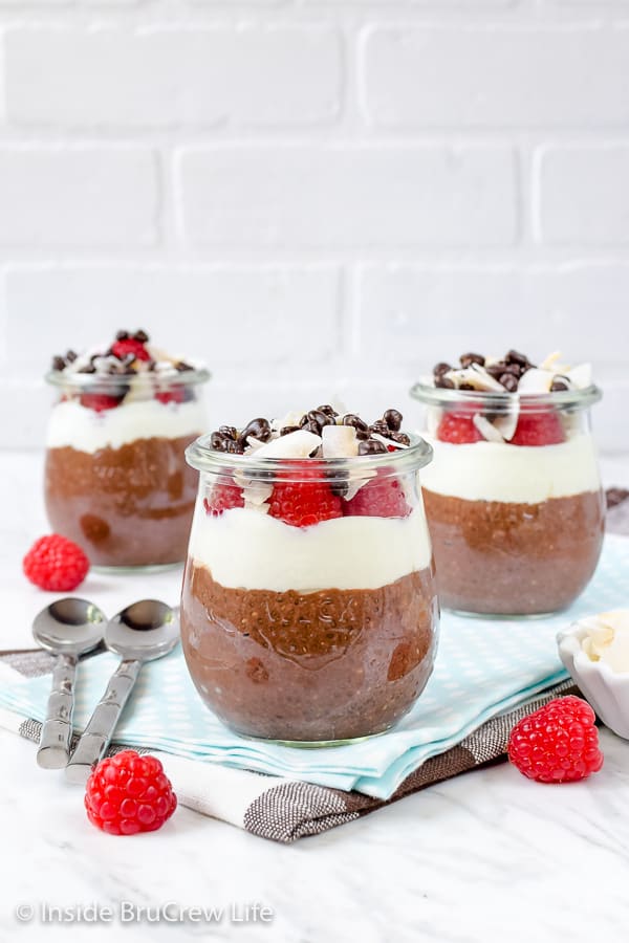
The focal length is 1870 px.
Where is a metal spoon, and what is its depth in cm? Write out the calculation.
Pixel: (135, 650)
Edge pixels: (72, 782), (158, 601)
Size in the image = sqrt((158 - 72)**2 + (782 - 601)**2) = 200 px
Real size ~ 6.4 cm
Distance from the camera = focal length * real size / size in the image = 1870 * 6.4 / 200 = 59.8 cm
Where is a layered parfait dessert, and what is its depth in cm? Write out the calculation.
Pixel: (310, 575)
Edge pixels: (307, 742), (317, 409)
Size in the image = sqrt((317 - 307)**2 + (742 - 409)**2) = 333 px
Real size ~ 9.3 cm
Distance from the camera = focal length * real size / size in the image = 1870 * 9.3 / 333 = 52.2 cm
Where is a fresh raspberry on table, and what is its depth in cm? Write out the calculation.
Pixel: (557, 742)
Edge pixels: (511, 761), (595, 727)
Size in the image = sqrt((595 - 511)**2 + (761 - 727)**2) = 91 px
Real size ~ 2.5 cm
Distance from the camera = focal length * real size / size in the image = 1870 * 2.5 / 91 = 51.4 cm
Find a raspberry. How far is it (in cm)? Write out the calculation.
Pixel: (129, 794)
Edge pixels: (85, 796), (174, 793)
Size in the image = sqrt((174 - 85)**2 + (796 - 793)**2) = 89 px
Real size ~ 2.3 cm
Distance from the camera = focal length * real size / size in the image = 1870 * 2.3 / 89 = 48.3 cm
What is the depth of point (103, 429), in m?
0.715
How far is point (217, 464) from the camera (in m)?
0.526
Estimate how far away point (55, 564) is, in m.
0.702
